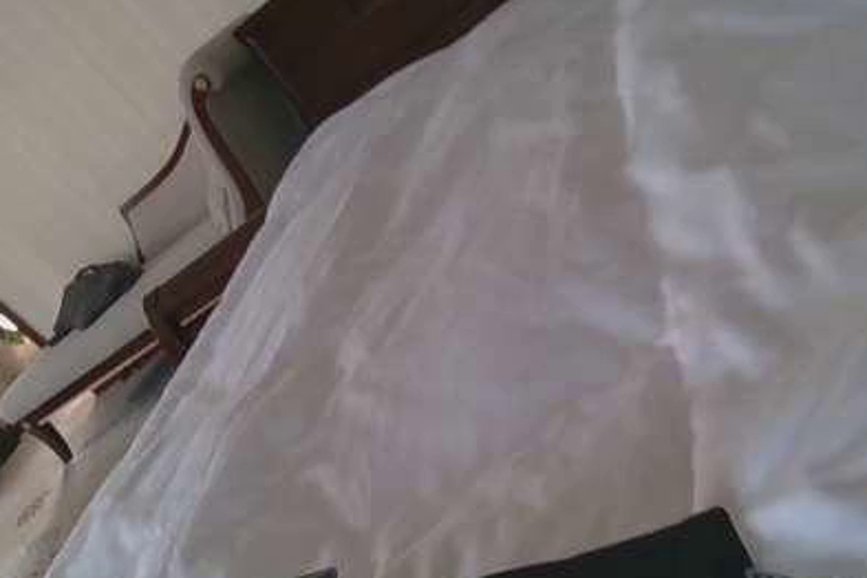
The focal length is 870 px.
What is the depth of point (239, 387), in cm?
83.4
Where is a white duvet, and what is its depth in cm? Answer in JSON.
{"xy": [804, 217], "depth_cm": 45.4}
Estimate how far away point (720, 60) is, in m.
0.65
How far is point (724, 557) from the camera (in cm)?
31.5
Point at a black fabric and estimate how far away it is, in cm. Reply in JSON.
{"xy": [98, 283], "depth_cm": 362.8}
